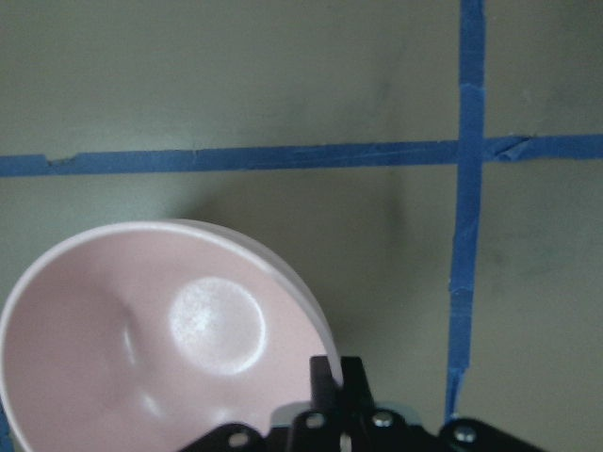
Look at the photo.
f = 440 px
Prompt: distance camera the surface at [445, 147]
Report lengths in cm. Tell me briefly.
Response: The range from the camera to the surface at [445, 147] is 18.3 cm.

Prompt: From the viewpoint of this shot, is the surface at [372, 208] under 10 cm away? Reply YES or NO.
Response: NO.

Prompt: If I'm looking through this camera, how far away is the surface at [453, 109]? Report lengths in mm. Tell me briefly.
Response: The surface at [453, 109] is at a depth of 179 mm.

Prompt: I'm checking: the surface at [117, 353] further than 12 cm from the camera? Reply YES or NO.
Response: YES.

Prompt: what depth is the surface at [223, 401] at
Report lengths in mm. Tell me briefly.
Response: Seen from the camera, the surface at [223, 401] lies at a depth of 191 mm.

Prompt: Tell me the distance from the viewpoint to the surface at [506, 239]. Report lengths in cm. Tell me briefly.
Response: The surface at [506, 239] is at a depth of 19.0 cm.

